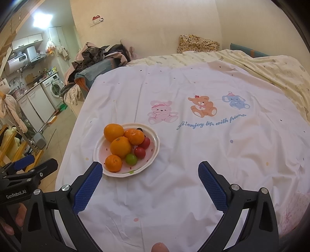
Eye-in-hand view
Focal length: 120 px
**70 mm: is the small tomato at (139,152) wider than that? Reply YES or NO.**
NO.

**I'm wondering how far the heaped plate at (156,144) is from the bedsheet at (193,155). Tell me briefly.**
~106 mm

